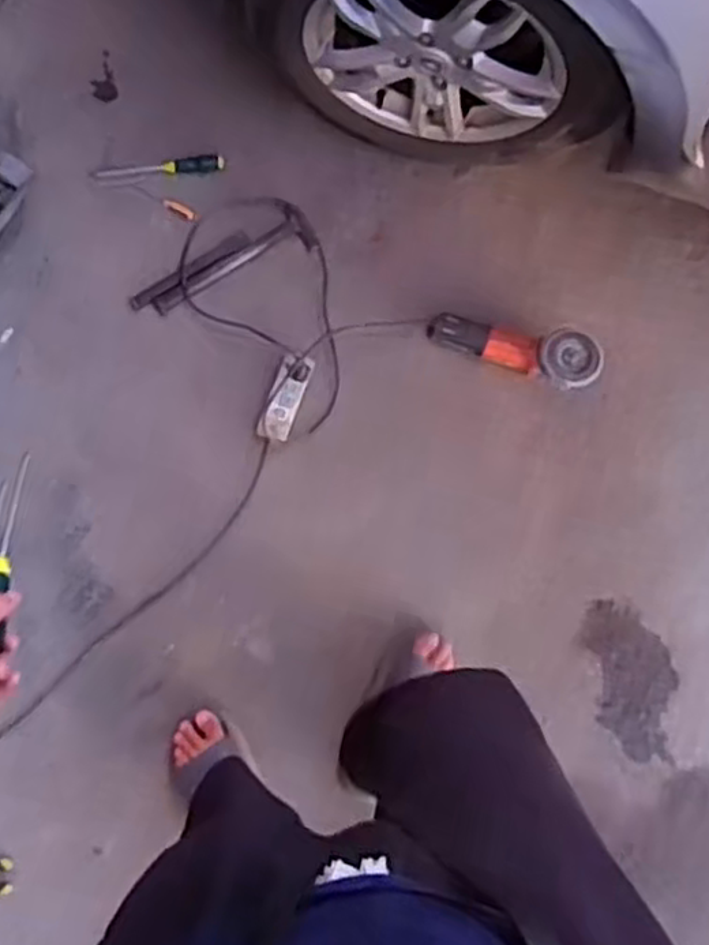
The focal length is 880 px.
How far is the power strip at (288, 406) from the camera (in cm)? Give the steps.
Edge pixels: (302, 355), (268, 444)
Physical size ≈ 16.2 cm
Apparent size = √((302 - 268)² + (444 - 355)²) = 95 px
Distance from the camera = focal length × physical size / apparent size = 880 × 16.2 / 95 = 150.1 cm
